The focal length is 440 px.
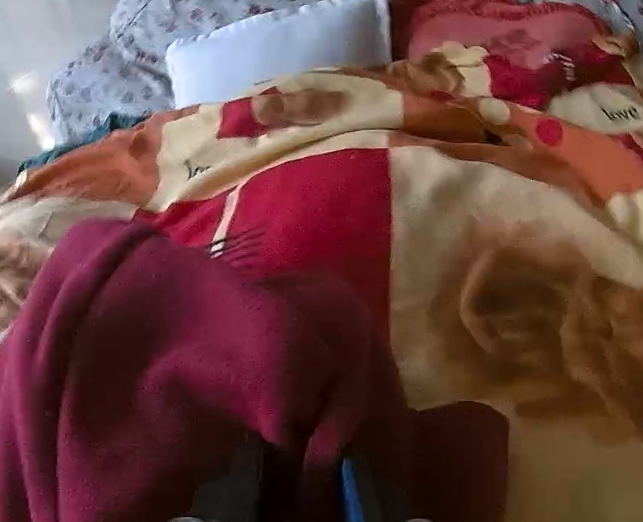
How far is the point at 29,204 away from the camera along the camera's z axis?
17.37 inches

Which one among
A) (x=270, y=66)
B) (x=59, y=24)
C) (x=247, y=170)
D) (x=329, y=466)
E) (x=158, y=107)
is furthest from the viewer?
(x=59, y=24)

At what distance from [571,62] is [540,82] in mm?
56

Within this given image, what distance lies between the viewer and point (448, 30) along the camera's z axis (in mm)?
614

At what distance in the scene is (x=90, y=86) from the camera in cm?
81.3

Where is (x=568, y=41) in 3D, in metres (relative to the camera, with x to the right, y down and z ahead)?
(0.356, -0.333, 0.511)

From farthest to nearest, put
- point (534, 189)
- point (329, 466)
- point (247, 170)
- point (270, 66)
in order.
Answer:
point (270, 66) > point (247, 170) > point (534, 189) > point (329, 466)

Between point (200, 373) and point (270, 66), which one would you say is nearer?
point (200, 373)

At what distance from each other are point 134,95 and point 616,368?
2.940 feet

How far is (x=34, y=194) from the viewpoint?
463mm

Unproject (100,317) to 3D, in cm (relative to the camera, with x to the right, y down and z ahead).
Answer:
(-7.2, 1.7, 13.0)

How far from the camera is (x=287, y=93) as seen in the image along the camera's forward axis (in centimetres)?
41.0

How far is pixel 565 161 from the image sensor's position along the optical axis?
0.339m

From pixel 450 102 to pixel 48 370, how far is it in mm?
381

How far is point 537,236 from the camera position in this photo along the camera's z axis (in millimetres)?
262

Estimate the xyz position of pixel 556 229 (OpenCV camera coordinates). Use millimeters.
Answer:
(154, -25, 262)

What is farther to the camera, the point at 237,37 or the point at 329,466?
the point at 237,37

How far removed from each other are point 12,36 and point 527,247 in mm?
1542

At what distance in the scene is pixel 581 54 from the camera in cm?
49.1

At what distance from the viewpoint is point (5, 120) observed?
1.226m

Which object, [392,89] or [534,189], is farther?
[392,89]

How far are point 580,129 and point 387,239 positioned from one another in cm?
24.3

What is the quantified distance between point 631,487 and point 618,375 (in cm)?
7.8
